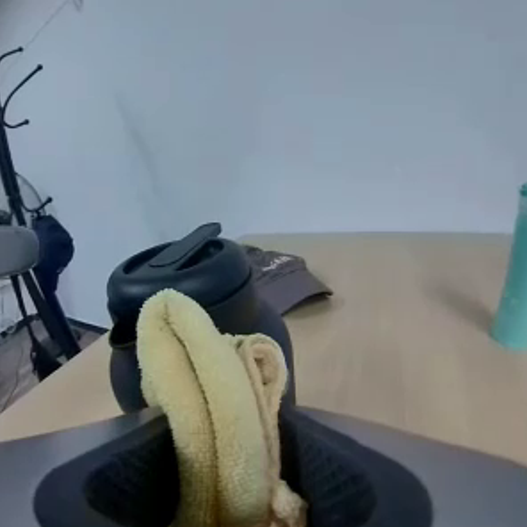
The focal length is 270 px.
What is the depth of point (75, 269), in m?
1.903
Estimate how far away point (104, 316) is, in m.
1.978
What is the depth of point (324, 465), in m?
0.073
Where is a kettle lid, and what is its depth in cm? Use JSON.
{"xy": [205, 267], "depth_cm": 14.4}
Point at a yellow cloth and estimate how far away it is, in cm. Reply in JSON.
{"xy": [218, 387], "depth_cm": 8.9}
